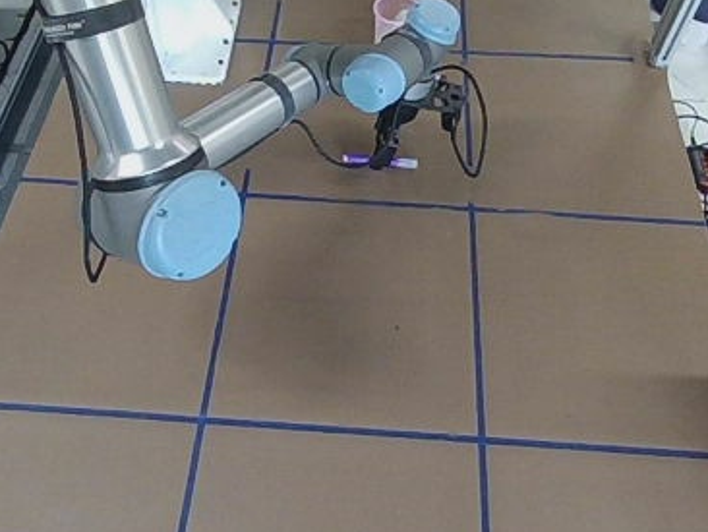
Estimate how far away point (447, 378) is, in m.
1.060
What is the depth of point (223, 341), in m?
1.093
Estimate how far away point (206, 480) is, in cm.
97.6
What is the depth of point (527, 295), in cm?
114.5
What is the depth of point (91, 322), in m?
1.115
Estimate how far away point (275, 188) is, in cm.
126.2
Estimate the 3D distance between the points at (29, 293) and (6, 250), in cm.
10.0
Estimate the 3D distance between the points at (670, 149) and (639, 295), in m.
0.329
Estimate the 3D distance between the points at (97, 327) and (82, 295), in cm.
6.8
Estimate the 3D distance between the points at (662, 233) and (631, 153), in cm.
17.4
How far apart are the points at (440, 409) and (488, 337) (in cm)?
14.1
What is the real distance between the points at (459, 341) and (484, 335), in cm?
4.1
